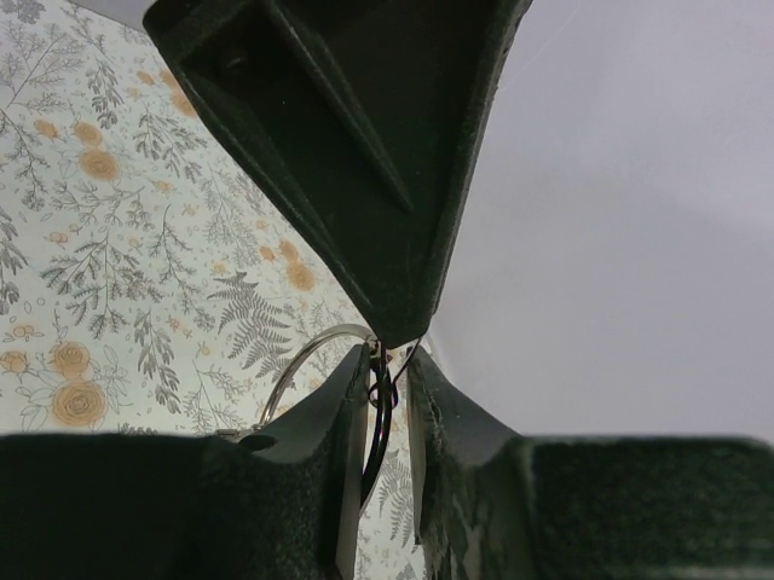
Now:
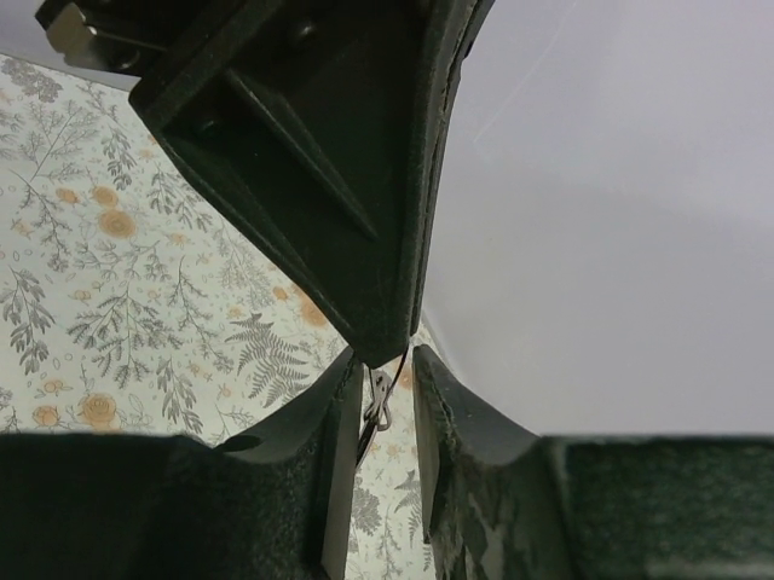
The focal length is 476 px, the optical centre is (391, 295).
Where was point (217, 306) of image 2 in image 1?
[201, 261]
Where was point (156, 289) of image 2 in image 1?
[138, 238]
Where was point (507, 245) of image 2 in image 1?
[501, 225]
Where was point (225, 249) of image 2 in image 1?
[213, 202]
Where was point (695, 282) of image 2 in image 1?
[685, 279]
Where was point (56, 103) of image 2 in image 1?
[37, 25]
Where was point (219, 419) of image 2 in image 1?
[196, 378]
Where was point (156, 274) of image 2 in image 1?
[139, 222]
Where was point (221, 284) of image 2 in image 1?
[207, 238]
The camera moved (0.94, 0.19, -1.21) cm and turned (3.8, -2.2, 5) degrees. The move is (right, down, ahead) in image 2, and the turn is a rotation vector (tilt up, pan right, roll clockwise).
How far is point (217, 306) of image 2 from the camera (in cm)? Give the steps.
Same point in image 1: (201, 261)
Lens distortion: small
Without the rotation = (201, 261) rotated by (-3.8, 2.2, -5) degrees = (221, 308)
Shift in x = 221 - 217 = 4 px, too small to triangulate
Depth: about 56.2 cm
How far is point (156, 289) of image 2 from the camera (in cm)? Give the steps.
Same point in image 1: (138, 238)
Lens distortion: small
Without the rotation = (138, 238) rotated by (-3.8, 2.2, -5) degrees = (159, 291)
Shift in x = 159 - 156 = 3 px, too small to triangulate
Depth: about 52.0 cm
